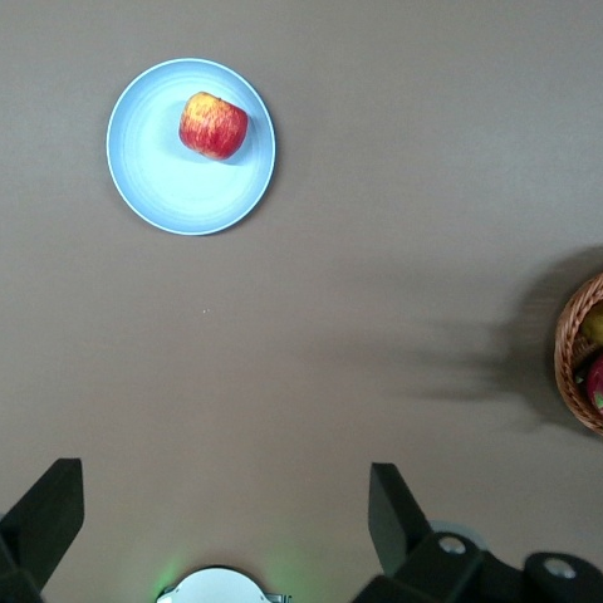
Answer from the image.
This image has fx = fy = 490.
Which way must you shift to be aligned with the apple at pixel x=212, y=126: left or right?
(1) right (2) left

(2) left

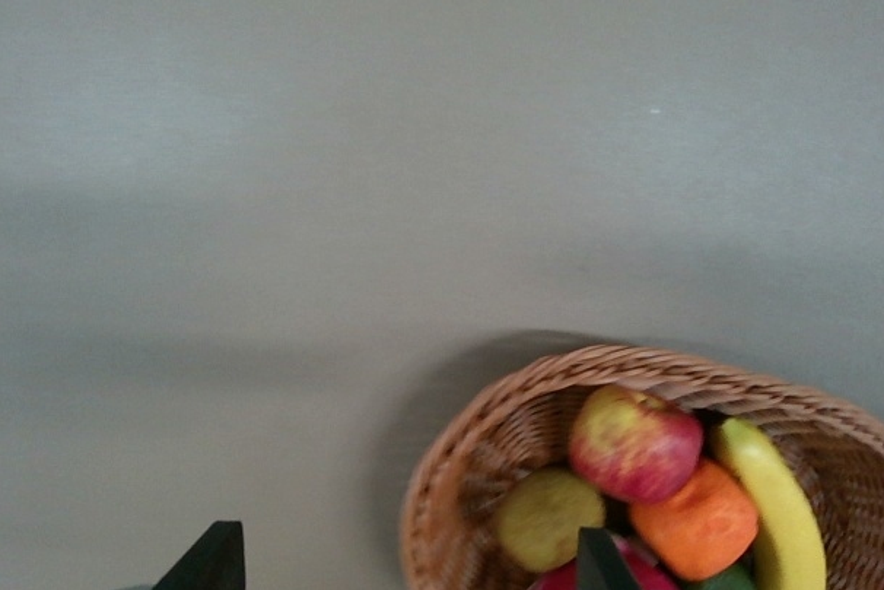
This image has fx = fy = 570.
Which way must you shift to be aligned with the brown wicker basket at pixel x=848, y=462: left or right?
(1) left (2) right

(2) right

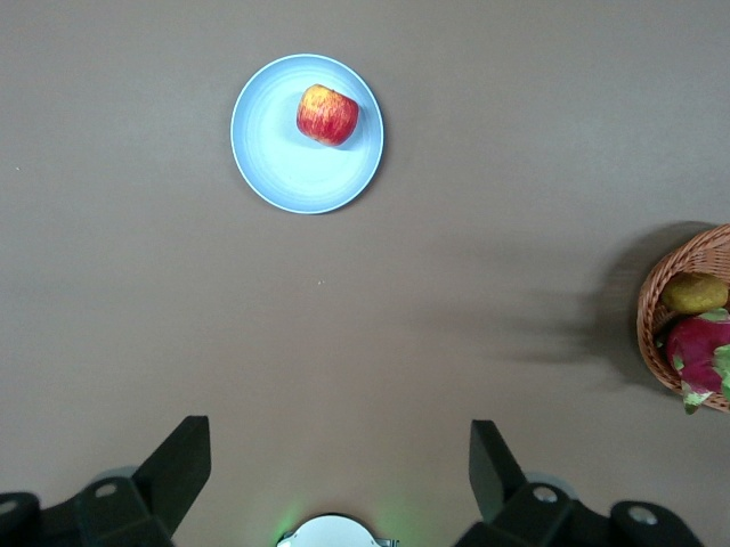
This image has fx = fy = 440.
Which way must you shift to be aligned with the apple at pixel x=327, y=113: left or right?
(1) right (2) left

(2) left

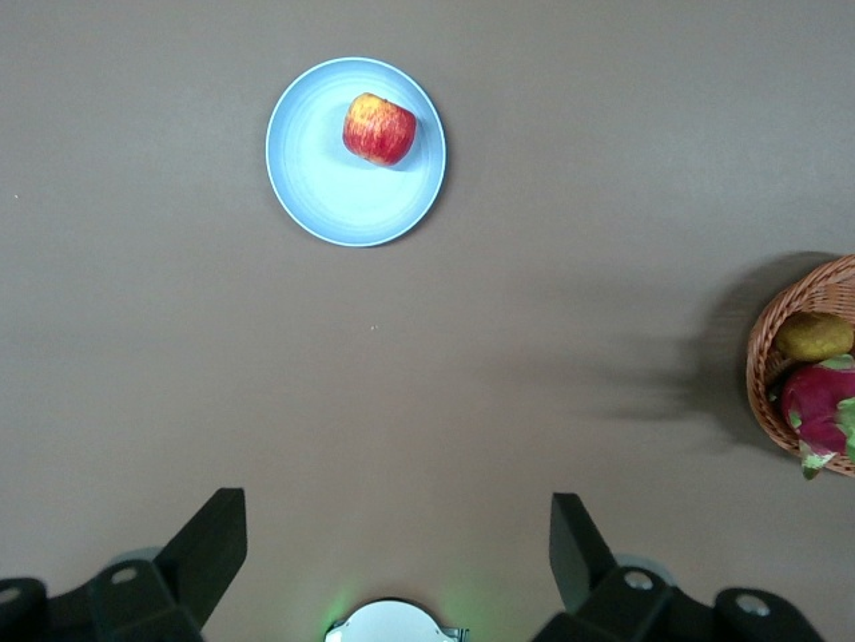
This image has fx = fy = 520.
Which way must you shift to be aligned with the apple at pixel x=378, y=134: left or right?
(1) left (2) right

(1) left

